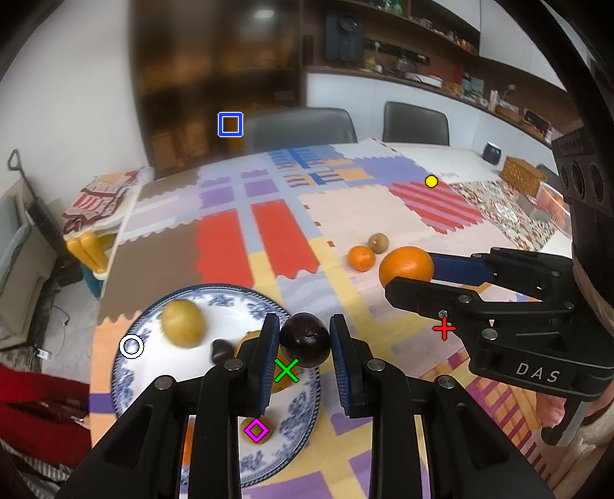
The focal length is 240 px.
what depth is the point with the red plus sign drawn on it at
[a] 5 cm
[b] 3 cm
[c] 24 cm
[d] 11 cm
[c]
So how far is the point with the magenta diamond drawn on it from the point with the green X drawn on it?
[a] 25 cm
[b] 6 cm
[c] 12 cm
[b]
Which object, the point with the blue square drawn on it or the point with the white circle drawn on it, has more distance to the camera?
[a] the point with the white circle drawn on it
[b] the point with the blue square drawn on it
[b]
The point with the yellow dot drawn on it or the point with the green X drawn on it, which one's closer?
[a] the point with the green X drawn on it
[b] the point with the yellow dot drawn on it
[a]
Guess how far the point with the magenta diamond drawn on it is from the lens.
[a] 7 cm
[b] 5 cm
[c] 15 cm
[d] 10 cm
[c]
